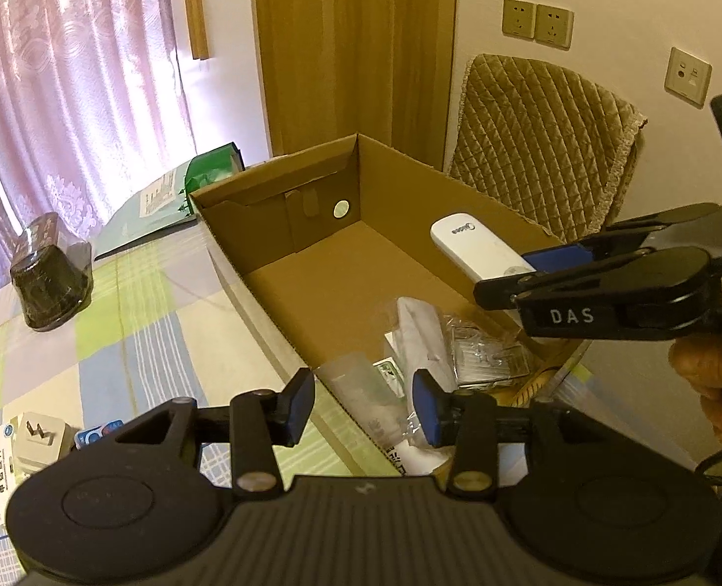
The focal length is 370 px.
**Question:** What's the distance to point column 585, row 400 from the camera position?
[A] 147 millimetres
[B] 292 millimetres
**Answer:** B

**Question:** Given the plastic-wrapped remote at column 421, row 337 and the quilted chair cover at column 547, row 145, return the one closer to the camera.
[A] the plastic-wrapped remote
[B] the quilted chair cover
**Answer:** A

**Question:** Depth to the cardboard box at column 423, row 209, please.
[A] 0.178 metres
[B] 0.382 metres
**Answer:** B

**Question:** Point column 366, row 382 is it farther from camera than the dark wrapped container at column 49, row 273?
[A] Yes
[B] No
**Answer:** B

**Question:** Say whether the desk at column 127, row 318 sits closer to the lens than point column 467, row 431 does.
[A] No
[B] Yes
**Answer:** A

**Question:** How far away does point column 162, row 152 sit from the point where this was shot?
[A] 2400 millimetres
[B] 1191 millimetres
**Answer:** B

